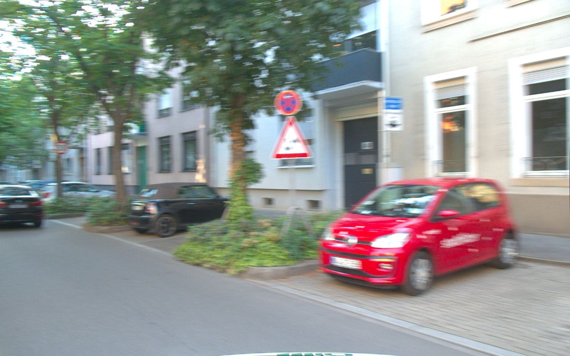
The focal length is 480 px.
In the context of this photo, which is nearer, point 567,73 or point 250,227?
point 250,227

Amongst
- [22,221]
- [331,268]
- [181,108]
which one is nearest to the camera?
[331,268]

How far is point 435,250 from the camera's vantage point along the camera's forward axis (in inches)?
257

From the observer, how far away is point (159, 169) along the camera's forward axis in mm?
27987

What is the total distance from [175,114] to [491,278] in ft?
69.7

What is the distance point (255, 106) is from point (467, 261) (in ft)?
14.4

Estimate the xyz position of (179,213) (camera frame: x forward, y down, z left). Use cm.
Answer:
(1338, 103, 307)

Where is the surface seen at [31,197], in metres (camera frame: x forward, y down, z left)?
(16.05, 0.70, 8.64)

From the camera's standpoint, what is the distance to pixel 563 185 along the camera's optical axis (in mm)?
10239

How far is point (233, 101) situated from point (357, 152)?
7.68 metres

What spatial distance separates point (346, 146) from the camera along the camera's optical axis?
54.0 ft

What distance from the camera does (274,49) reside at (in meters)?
8.00

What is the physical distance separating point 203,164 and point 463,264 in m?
17.9

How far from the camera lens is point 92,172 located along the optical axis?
3902 centimetres

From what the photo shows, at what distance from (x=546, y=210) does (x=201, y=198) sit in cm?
952

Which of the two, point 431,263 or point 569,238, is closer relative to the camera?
point 431,263

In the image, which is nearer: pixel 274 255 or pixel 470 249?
pixel 470 249

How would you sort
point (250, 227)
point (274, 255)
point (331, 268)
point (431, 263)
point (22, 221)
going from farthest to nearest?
1. point (22, 221)
2. point (250, 227)
3. point (274, 255)
4. point (331, 268)
5. point (431, 263)

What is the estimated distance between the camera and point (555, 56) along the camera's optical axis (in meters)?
10.4

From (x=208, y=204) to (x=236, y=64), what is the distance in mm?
5962

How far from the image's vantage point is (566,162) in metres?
10.4

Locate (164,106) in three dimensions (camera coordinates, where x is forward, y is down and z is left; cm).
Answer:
(2742, -374, 718)

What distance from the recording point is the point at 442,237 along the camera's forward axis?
6.59 m
